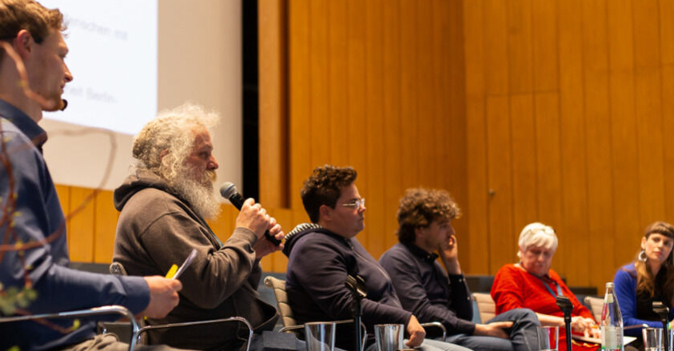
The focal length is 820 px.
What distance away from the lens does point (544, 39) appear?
300 inches

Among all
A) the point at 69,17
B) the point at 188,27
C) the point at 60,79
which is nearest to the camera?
the point at 60,79

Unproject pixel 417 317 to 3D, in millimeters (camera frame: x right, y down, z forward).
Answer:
(361, 633, 3679)

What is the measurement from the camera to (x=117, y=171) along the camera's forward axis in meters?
4.59

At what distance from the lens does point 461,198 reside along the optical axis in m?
7.83

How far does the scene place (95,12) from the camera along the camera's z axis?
4390 millimetres

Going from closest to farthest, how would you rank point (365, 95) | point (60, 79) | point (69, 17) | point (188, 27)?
point (60, 79) < point (69, 17) < point (188, 27) < point (365, 95)

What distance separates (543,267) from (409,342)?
165cm

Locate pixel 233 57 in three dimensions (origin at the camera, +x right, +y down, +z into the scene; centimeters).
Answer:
(-73, -84, 584)

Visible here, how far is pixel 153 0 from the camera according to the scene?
16.3 feet

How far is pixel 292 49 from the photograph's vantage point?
613 cm

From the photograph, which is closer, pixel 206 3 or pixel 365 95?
pixel 206 3

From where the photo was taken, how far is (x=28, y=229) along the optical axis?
1.45m

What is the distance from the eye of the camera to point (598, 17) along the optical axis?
7418mm

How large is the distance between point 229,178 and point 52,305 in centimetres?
417

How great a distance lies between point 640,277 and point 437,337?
5.07 feet

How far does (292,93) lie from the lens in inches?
241

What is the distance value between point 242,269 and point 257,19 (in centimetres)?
408

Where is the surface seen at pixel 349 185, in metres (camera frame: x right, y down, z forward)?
(0.05, 0.04, 3.46)

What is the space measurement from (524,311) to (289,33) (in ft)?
10.2

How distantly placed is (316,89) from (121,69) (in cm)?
205

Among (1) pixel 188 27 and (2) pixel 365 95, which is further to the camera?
(2) pixel 365 95

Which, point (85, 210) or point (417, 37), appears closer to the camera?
point (85, 210)
